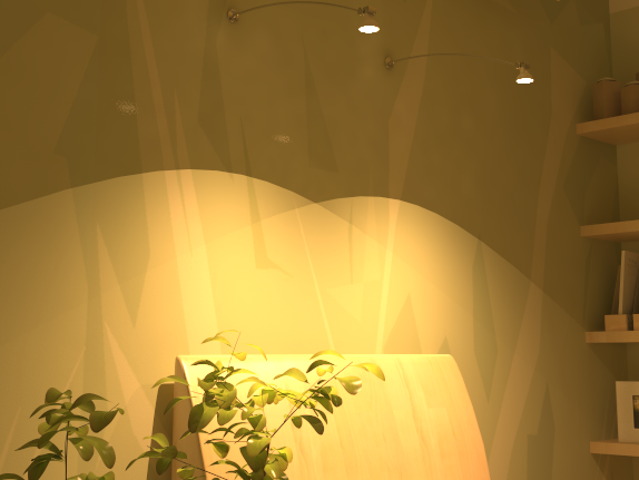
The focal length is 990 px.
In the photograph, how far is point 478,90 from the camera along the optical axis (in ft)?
11.1

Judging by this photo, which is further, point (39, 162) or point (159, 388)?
point (159, 388)

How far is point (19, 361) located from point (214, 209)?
0.63m

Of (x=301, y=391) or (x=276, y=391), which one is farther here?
(x=301, y=391)

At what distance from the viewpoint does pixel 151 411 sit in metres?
2.37

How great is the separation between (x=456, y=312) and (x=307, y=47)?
0.99 metres

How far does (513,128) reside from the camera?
3.50 meters

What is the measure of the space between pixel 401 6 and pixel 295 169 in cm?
75

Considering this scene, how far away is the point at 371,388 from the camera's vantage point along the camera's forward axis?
2.74 m

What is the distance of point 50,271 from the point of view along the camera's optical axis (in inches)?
87.4

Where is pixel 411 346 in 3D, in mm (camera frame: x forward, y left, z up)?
(3019, -280, -324)

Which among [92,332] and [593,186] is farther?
[593,186]

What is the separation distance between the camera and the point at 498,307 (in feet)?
11.0

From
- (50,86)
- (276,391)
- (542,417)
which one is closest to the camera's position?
(276,391)

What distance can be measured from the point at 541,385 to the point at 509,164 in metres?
0.79

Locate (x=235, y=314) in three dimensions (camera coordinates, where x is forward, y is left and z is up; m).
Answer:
(2.56, 0.22, -0.19)

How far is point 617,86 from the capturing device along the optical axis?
376cm

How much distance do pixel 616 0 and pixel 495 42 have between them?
885 millimetres

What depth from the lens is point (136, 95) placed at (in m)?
2.41

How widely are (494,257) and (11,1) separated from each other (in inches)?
71.7

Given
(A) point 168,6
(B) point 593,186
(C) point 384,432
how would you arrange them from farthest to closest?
(B) point 593,186 → (C) point 384,432 → (A) point 168,6

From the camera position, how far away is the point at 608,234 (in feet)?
12.1

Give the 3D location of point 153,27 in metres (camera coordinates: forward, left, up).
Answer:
(2.46, 0.42, 0.53)
